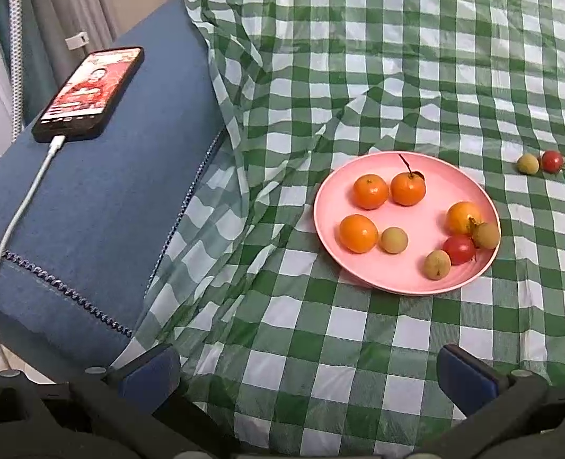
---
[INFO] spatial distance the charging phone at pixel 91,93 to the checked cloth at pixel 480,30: 580 mm
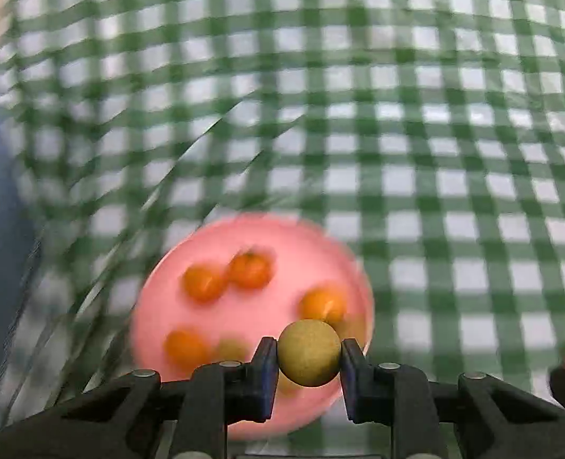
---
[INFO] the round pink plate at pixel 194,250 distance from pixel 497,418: 323 mm
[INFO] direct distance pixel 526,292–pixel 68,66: 589 mm
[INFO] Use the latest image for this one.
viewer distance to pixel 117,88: 472 mm
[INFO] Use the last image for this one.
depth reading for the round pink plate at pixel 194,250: 361 mm
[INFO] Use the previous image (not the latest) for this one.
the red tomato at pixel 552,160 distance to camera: 429 mm
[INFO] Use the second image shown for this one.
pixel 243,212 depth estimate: 404 mm
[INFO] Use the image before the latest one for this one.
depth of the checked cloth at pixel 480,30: 532 mm
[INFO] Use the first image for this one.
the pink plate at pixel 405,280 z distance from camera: 362 mm
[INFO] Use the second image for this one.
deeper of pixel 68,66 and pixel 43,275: Pixel 68,66
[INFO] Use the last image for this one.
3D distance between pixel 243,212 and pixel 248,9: 281 mm
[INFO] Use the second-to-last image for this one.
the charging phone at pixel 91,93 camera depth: 342 mm
